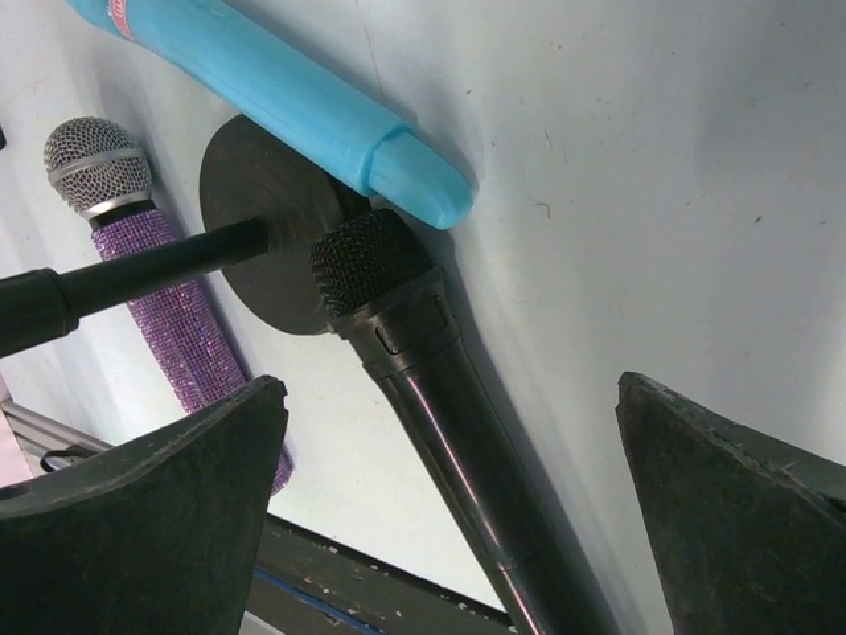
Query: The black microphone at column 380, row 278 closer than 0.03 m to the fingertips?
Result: No
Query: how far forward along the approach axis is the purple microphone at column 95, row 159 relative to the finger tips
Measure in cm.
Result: About 17.4 cm
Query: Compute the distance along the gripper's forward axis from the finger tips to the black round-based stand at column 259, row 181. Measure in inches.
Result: About 5.0 in
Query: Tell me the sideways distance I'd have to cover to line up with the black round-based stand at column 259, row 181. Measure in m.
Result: 0.086 m to the left
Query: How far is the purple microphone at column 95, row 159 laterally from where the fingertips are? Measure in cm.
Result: 19.0 cm to the left
